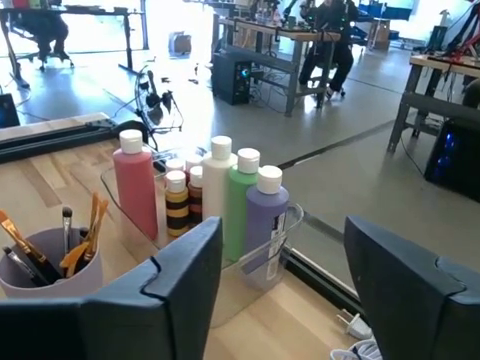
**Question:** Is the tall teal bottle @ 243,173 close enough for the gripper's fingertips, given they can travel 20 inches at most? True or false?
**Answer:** True.

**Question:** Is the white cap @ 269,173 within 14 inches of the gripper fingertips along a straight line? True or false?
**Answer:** True.

